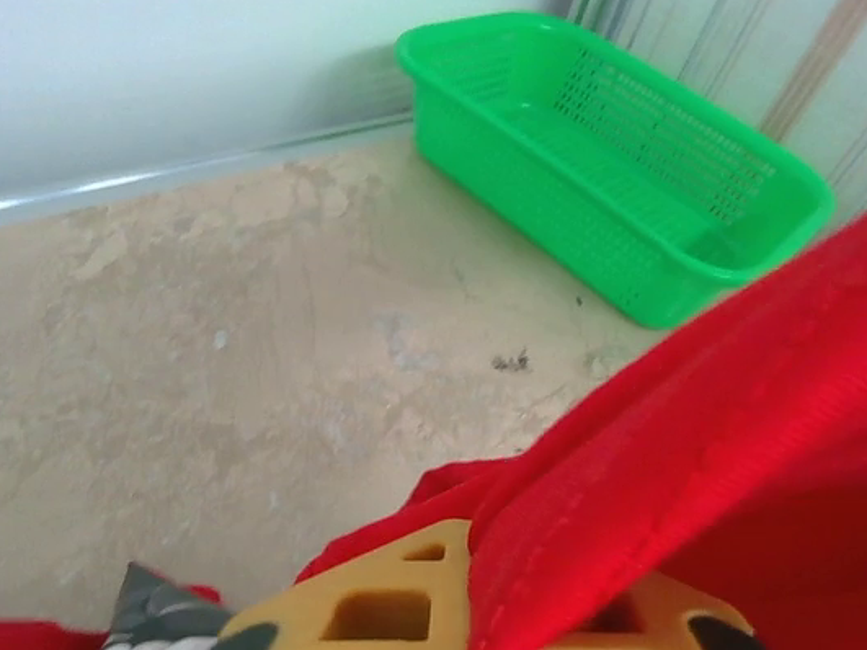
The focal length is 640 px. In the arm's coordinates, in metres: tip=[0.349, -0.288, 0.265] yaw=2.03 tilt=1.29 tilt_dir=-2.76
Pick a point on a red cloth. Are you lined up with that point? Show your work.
Red cloth: pixel (642, 480)
Spot straight below the gripper: (477, 544)
Error right in the image ≈ 0.005 m
Error up in the image ≈ -0.013 m (measured in the arm's xy plane; from this camera angle, the point appears above the landing spot)
Image right, in the arm's axes = (cos(yaw), sin(yaw)) = (cos(2.03), sin(2.03)) = (-0.443, 0.896)
Image up, in the arm's axes = (-sin(yaw), cos(yaw)) = (-0.896, -0.443)
Move = error right × image right + error up × image up = 0.005 × (-0.443, 0.896) + (-0.013) × (-0.896, -0.443) = (0.009, 0.010) m
New position = tip + move = (0.349, -0.288) + (0.009, 0.010) = (0.358, -0.278) m
Distance to move = √(0.009² + 0.010²) = 0.013 m
Lined up (within 0.02 m)? 0.013 < 0.02, so yes
